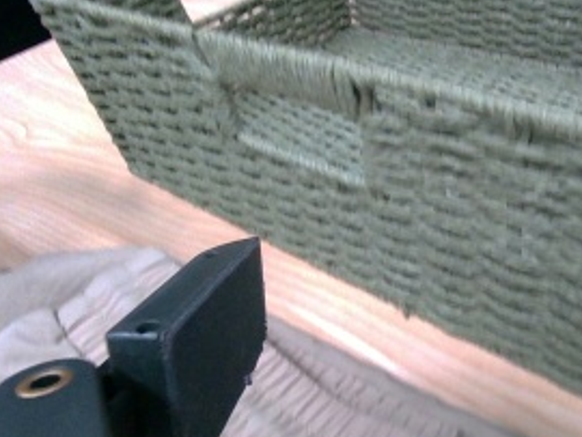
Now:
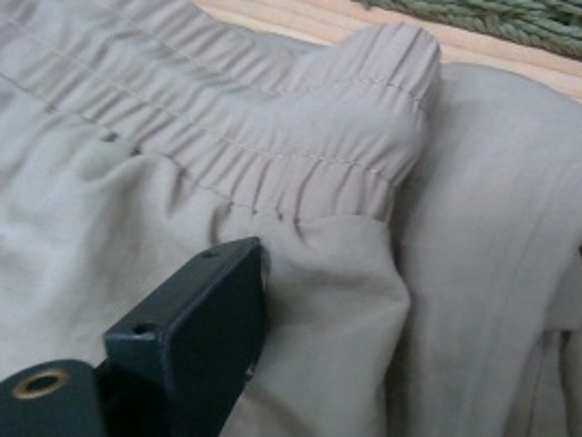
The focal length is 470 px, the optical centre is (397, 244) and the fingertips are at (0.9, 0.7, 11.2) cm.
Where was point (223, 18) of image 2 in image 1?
[292, 313]
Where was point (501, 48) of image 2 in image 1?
[511, 374]
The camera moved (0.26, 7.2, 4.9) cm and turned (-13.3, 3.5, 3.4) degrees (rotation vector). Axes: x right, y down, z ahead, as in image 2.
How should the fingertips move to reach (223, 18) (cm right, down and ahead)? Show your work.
Same point in image 1: (292, 313)
Lens distortion: small
With the camera's turn undone = (292, 313) rotated by (13.3, -3.5, -3.4) degrees = (263, 211)
Parallax in y = 211 − 18 = 193 px
Pixels from centre = 211 − 244 = -33 px
Depth = (focal length × move down − pixels from centre × move ahead) / parallax = (470 × 7.2 − (-33) × 4.9) / 193 = (3384 − (-161.7)) / 193 = 3545.7 / 193 = 18.4 cm
Right of the camera ≈ -6.9 cm
Down from the camera ≈ -8.9 cm
Offset = (right, down, depth) − fingertips = (-6.9, -8.9, 18.4) − (0.9, 0.7, 11.2) = (-7.8, -9.6, 7.2) cm
Between the fingers? no
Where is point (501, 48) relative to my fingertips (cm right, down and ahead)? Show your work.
Same point in image 1: (511, 374)
Lens distortion: small
With the camera's turn undone = (511, 374) rotated by (13.3, -3.5, -3.4) degrees = (482, 255)
Parallax in y = 255 − 48 = 207 px
Pixels from centre = 255 − 244 = 11 px
Depth = (focal length × move down − pixels from centre × move ahead) / parallax = (470 × 7.2 − 11 × 4.9) / 207 = (3384 − 53.9) / 207 = 3330.1 / 207 = 16.1 cm
Right of the camera = (x − centre x) × depth / focal length = (501 − 397) × 16.1 / 470 = 3.6 cm
Down from the camera = (y − centre y) × depth / focal length = (48 − 244) × 16.1 / 470 = -6.7 cm
Offset = (right, down, depth) − fingertips = (3.6, -6.7, 16.1) − (0.9, 0.7, 11.2) = (2.7, -7.4, 4.9) cm
Between the fingers? no
